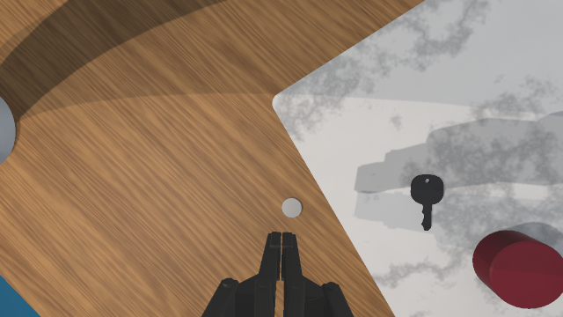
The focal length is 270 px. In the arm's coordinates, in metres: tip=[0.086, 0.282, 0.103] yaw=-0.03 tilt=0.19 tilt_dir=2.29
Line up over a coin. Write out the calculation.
Coin: at (291, 207)
Where the gripper would land: (295, 209)
Offset right in the image ≈ -0.004 m
Offset up in the image ≈ 0.002 m
Image right, in the arm's axes = (cos(yaw), sin(yaw)) = (cos(-0.03), sin(-0.03)) = (1.000, -0.030)
Image up, in the arm's axes = (-sin(yaw), cos(yaw)) = (0.030, 1.000)
Move = offset right × image right + offset up × image up = -0.004 × (1.000, -0.030) + 0.002 × (0.030, 1.000) = (-0.004, 0.002) m
New position = tip + move = (0.086, 0.282) + (-0.004, 0.002) = (0.082, 0.284) m
Length of the move = √((-0.004)² + 0.002²) = 0.004 m
Lined up already (within 0.02 m)? 0.004 < 0.02, so yes
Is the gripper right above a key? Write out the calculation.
Key: at (427, 195)
Where the gripper would land: (295, 209)
Offset right in the image ≈ 0.112 m
Offset up in the image ≈ 0.022 m
Image right, in the arm's axes = (cos(yaw), sin(yaw)) = (cos(-0.03), sin(-0.03)) = (1.000, -0.030)
Image up, in the arm's axes = (-sin(yaw), cos(yaw)) = (0.030, 1.000)
Move = offset right × image right + offset up × image up = 0.112 × (1.000, -0.030) + 0.022 × (0.030, 1.000) = (0.113, 0.019) m
New position = tip + move = (0.086, 0.282) + (0.113, 0.019) = (0.199, 0.301) m
Length of the move = √(0.113² + 0.019²) = 0.115 m
Lined up (within 0.02 m)? 0.115 ≥ 0.02, so no
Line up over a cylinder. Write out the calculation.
Cylinder: at (519, 269)
Where the gripper would land: (295, 209)
Offset right in the image ≈ 0.174 m
Offset up in the image ≈ -0.026 m
Image right, in the arm's axes = (cos(yaw), sin(yaw)) = (cos(-0.03), sin(-0.03)) = (1.000, -0.030)
Image up, in the arm's axes = (-sin(yaw), cos(yaw)) = (0.030, 1.000)
Move = offset right × image right + offset up × image up = 0.174 × (1.000, -0.030) + (-0.026) × (0.030, 1.000) = (0.173, -0.031) m
New position = tip + move = (0.086, 0.282) + (0.173, -0.031) = (0.259, 0.251) m
Length of the move = √(0.173² + (-0.031)²) = 0.176 m
Lined up already (within 0.02 m)? 0.176 ≥ 0.02, so no
